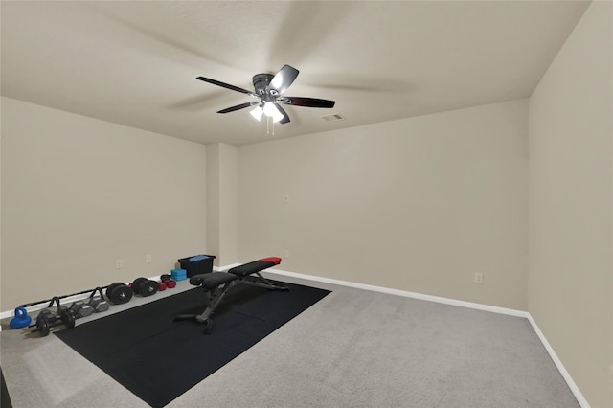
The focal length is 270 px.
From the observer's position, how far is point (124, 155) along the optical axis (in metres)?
3.96

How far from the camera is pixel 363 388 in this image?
185 cm

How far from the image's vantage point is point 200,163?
16.6 feet

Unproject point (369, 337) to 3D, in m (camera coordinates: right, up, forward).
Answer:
(0.58, -1.24, 2.52)

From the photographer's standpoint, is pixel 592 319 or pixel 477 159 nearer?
pixel 592 319

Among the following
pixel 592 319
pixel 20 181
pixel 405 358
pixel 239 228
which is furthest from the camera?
pixel 239 228

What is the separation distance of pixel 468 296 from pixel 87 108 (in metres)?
5.08

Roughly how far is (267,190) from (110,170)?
7.69ft

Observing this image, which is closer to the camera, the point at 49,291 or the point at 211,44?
the point at 211,44

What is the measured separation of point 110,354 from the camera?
7.30 feet

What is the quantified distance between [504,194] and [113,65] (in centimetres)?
403

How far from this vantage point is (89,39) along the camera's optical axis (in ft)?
6.18

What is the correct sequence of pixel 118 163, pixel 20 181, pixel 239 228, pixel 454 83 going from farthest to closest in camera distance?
pixel 239 228, pixel 118 163, pixel 20 181, pixel 454 83

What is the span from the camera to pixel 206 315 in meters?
2.83

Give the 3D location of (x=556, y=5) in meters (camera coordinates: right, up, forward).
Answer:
(1.43, 1.14, 1.55)

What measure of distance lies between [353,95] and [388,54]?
80cm

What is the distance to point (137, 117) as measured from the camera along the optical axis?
3.54 meters

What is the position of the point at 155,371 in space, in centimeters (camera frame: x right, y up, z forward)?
(-113, -125, 203)

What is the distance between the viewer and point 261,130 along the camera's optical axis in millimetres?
4211

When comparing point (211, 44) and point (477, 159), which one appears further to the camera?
point (477, 159)

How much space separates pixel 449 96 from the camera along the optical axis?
2865 mm

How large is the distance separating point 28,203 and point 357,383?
394 centimetres

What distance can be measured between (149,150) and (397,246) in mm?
4010
